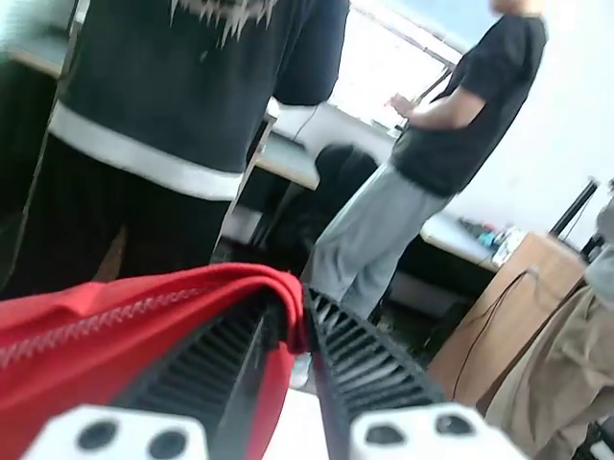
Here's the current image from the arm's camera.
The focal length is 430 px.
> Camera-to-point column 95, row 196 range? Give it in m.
about 0.87 m
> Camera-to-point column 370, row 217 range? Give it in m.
about 1.43 m
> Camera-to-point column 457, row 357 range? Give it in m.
about 2.01 m
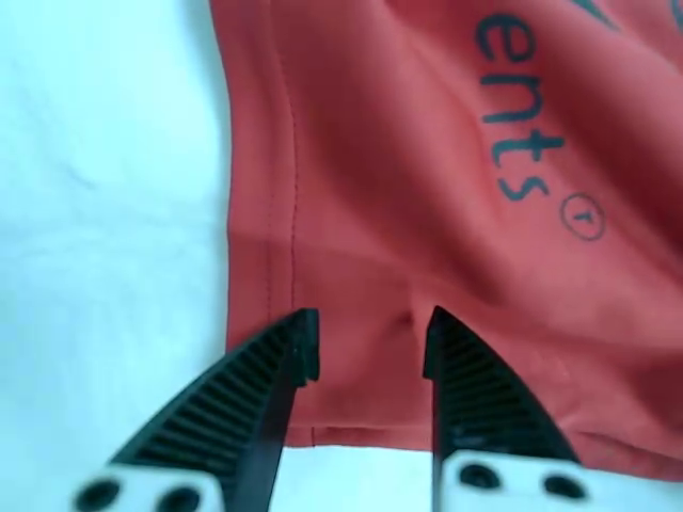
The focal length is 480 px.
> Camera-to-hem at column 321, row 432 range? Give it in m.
about 0.14 m
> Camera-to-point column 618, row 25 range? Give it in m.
about 0.12 m
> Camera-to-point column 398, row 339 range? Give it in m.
about 0.14 m
